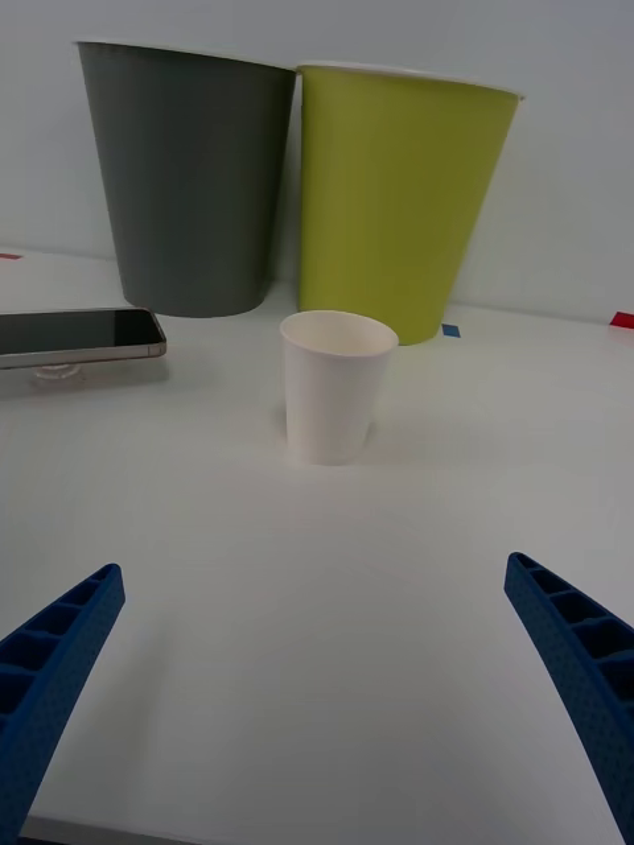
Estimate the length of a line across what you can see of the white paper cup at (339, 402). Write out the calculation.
Real size ≈ 9.9 cm
Opposite edges: (339, 312), (339, 462)
Size in the image = 462 - 312 = 150 px
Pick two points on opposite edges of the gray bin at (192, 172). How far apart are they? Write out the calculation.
Real size ≈ 16.8 cm
Opposite edges: (101, 172), (277, 197)
Size in the image = √((277 - 101)² + (197 - 172)²) = 178 px
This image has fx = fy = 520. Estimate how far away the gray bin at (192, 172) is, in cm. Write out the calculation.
Depth = focal length × real size / size in the image = 520 × 16.8 / 178 = 49.1 cm
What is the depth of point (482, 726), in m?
0.200
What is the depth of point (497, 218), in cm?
60.8
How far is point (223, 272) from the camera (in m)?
0.519
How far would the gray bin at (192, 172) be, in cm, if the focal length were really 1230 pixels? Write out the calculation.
Depth = focal length × real size / size in the image = 1230 × 16.8 / 178 = 116.1 cm
